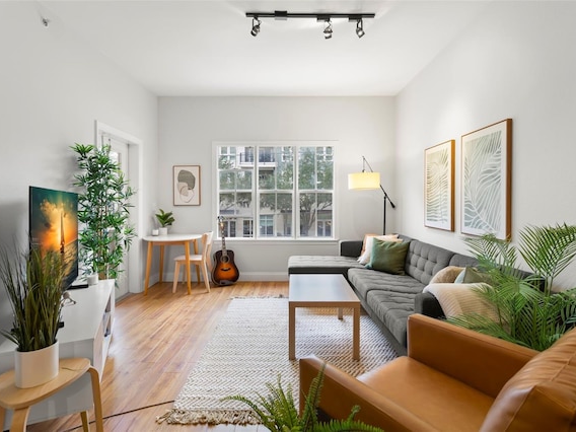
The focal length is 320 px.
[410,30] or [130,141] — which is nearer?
[410,30]

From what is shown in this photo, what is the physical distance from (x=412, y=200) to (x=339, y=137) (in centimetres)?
148

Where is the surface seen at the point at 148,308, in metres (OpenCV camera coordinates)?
(-1.61, 1.07, 3.73)

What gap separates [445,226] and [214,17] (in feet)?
9.65

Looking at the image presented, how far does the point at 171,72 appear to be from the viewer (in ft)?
13.1

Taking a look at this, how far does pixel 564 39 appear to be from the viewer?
183cm

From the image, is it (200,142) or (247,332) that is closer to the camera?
(247,332)

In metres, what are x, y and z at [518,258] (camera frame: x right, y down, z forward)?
(1.65, 0.30, 2.26)

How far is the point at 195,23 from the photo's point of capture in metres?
2.88

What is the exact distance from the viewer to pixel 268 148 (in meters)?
5.02

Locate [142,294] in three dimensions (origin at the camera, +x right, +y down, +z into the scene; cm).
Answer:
(-193, 105, 429)

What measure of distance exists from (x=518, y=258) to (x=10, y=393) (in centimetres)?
302

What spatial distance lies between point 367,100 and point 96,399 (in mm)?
4744

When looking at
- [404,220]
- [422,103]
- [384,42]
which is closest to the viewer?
[384,42]

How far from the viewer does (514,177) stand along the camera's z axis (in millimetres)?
2292

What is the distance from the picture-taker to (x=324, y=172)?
198 inches

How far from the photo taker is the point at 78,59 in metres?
3.09

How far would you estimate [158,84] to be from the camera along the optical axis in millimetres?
4412

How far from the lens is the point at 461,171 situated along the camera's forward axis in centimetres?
298

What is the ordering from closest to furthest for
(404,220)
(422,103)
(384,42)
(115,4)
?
(115,4), (384,42), (422,103), (404,220)

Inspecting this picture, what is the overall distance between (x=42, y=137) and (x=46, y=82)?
0.46 m

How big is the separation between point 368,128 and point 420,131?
1.06 meters

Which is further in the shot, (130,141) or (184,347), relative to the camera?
(130,141)
